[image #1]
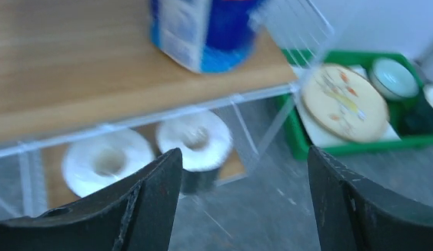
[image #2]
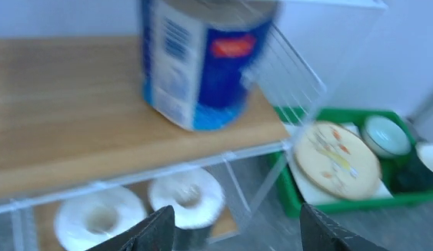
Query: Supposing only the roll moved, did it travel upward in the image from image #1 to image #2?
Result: no
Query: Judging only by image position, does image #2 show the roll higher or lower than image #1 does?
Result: lower
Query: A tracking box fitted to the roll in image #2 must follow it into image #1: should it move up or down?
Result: up
